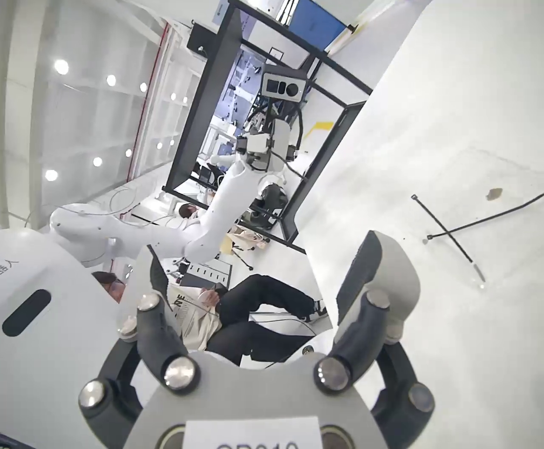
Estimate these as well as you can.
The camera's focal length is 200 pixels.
Compute the norm of the vector from the spot at pixel (343, 340) to the spot at pixel (106, 15). [m]
3.302

For the spot at pixel (106, 15) and the spot at pixel (424, 113), which is farther from the camera?
spot at pixel (106, 15)

Looking at this photo, what's the depth of the spot at pixel (247, 326)? [m]
0.761

whats closer to the camera the spot at pixel (361, 63) or the spot at pixel (343, 340)
spot at pixel (343, 340)

Quick one: depth of the spot at pixel (104, 108)? [m]
2.570

